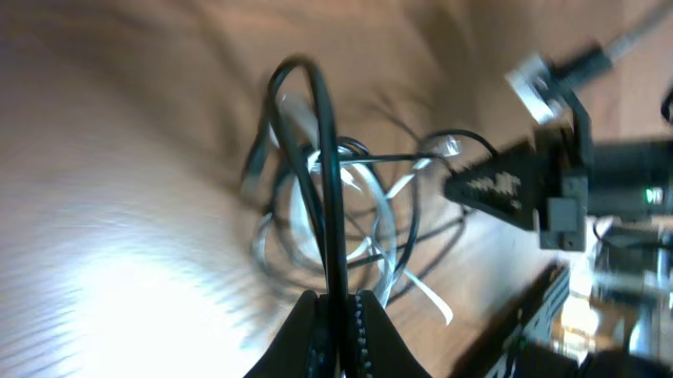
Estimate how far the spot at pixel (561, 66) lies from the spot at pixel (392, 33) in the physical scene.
about 5.0 in
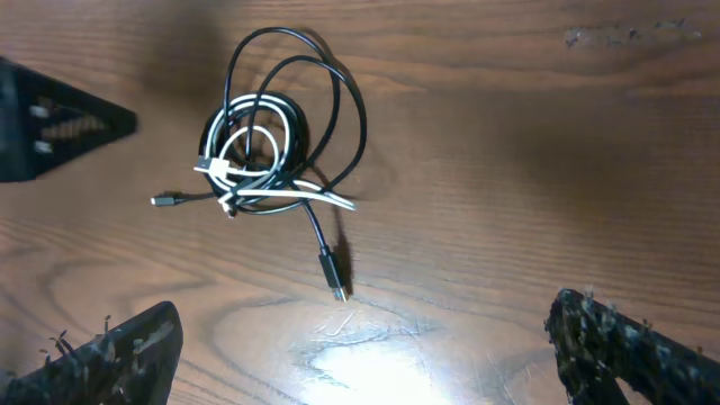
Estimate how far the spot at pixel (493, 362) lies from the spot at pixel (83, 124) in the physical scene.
about 12.4 in
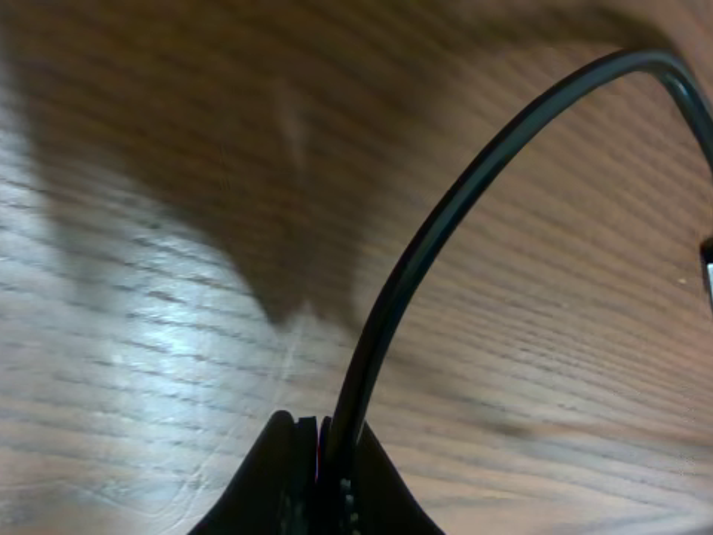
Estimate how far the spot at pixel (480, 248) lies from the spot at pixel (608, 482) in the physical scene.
about 5.7 in
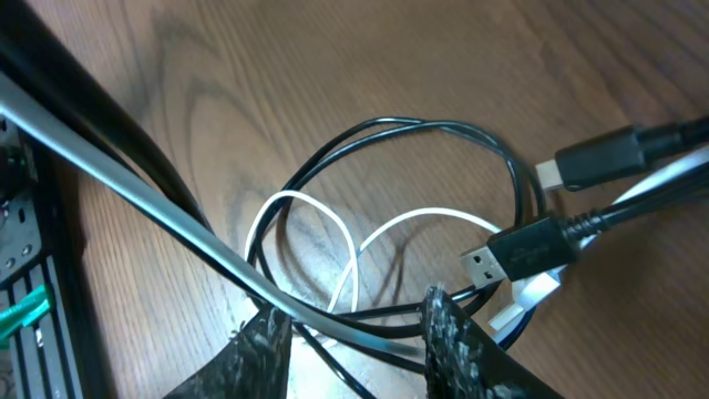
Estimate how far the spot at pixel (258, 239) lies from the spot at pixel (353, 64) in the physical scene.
about 5.9 in
